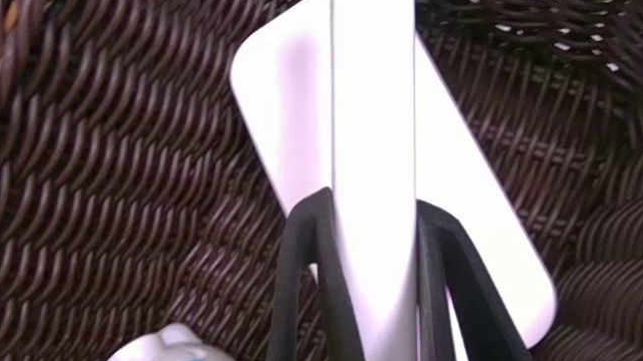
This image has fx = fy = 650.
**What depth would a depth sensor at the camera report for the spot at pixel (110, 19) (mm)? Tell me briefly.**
194 mm or so.

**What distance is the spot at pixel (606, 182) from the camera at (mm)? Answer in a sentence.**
I'd estimate 204 mm.

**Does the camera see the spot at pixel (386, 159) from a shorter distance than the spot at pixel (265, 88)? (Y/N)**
Y

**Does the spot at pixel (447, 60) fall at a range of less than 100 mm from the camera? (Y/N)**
N

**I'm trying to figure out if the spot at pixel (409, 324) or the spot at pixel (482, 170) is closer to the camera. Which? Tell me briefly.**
Looks like the spot at pixel (409, 324).

